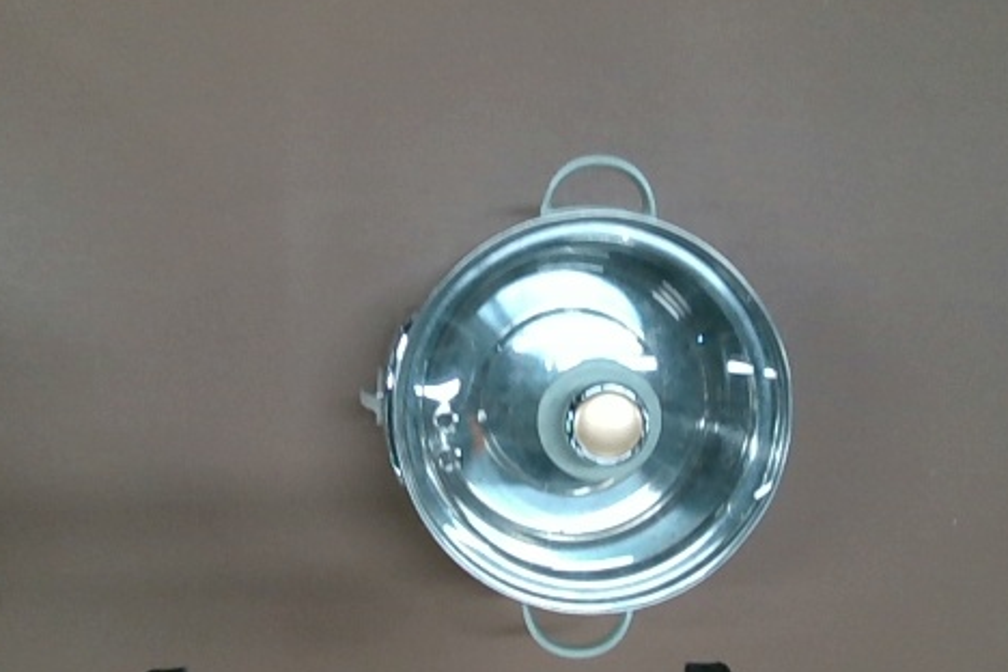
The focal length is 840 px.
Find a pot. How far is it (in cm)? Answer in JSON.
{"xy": [582, 395], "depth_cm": 44.6}
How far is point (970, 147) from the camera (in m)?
0.63
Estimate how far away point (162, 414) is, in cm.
61.7
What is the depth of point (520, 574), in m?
0.51
